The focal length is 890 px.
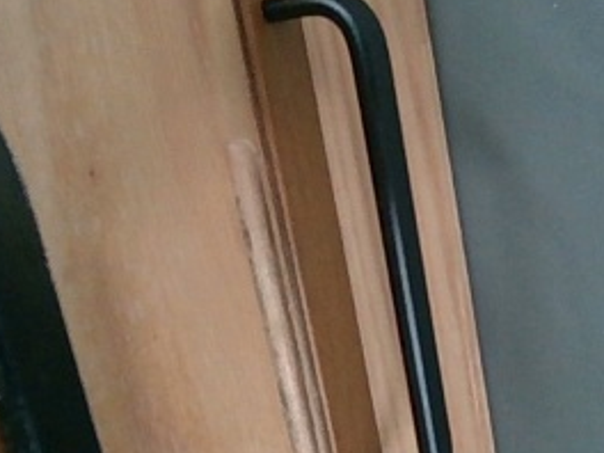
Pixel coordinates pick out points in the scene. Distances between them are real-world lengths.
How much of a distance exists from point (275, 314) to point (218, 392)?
0.035m

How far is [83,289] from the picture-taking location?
7.47 inches

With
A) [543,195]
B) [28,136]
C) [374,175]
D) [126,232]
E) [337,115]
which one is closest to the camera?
[28,136]

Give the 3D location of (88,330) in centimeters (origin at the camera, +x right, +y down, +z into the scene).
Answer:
(-4.6, 2.2, 19.0)

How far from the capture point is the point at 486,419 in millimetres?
420

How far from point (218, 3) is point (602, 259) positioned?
0.217 meters

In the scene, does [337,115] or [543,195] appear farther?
[543,195]

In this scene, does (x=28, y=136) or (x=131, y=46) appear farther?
(x=131, y=46)

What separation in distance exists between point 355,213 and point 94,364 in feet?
0.428

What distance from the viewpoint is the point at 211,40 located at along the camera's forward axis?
236 millimetres

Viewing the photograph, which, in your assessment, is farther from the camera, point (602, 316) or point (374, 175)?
point (602, 316)

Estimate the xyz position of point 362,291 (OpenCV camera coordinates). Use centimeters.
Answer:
(2.1, 2.3, 30.3)

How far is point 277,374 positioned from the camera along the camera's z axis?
10.20 inches

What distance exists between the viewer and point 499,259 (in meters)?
0.400

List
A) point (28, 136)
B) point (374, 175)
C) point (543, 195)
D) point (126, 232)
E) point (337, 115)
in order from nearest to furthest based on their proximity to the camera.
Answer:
point (28, 136) < point (126, 232) < point (374, 175) < point (337, 115) < point (543, 195)

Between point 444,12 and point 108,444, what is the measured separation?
0.253 meters

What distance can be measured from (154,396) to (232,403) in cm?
3.4

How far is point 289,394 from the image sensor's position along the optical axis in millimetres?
264

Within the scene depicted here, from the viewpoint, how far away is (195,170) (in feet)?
0.743

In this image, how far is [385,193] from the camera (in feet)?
0.855

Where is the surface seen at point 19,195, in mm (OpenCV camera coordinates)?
(-42, -4, 132)

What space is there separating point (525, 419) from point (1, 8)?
12.76 inches

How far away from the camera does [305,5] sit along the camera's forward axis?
0.255 meters
